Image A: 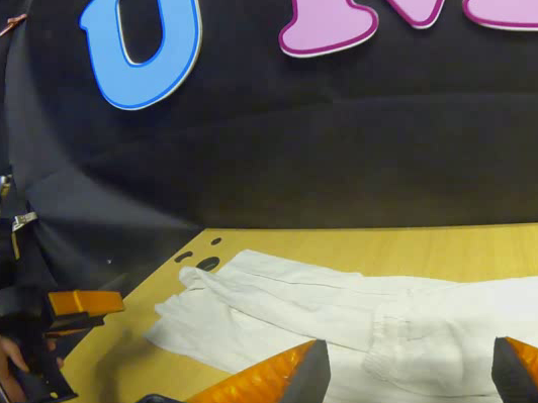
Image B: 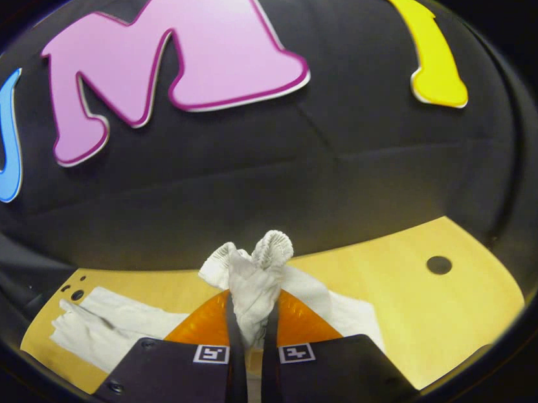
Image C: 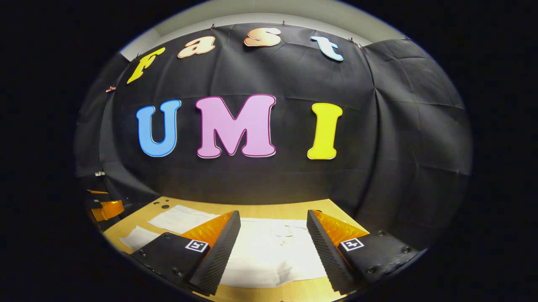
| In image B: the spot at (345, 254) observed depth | 12.8 inches. |
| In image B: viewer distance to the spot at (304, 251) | 13.6 inches. |
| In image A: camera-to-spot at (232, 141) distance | 21.2 inches. |
